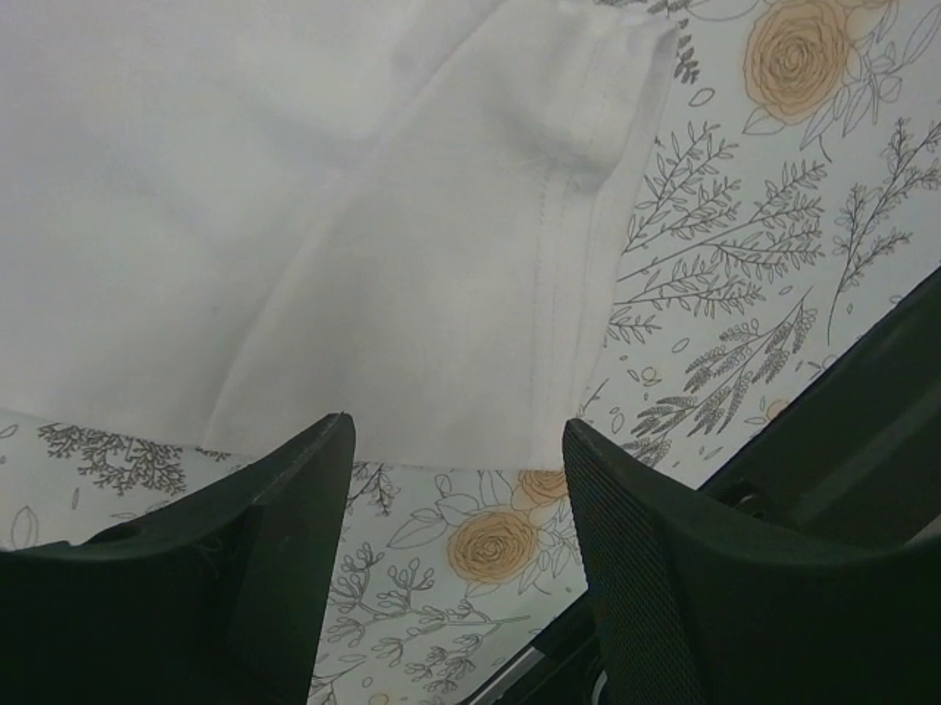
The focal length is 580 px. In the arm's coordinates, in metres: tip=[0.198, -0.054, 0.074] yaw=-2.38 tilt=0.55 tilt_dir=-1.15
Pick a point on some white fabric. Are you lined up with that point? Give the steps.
White fabric: pixel (288, 212)
Spot straight below the gripper: (421, 347)
Error right in the image: about -0.041 m
Error up in the image: about 0.048 m
Image right, in the arm's axes = (cos(yaw), sin(yaw)) = (cos(-2.38), sin(-2.38)) = (-0.724, -0.690)
Image up, in the arm's axes = (-sin(yaw), cos(yaw)) = (0.690, -0.724)
Move = error right * image right + error up * image up = -0.041 * (-0.724, -0.690) + 0.048 * (0.690, -0.724) = (0.063, -0.006) m
Target = tip + move = (0.198, -0.054) + (0.063, -0.006) = (0.261, -0.060) m
Length of the move = sqrt(0.063^2 + (-0.006)^2) = 0.063 m
Lined up (within 0.02 m)? 0.063 >= 0.02, so no
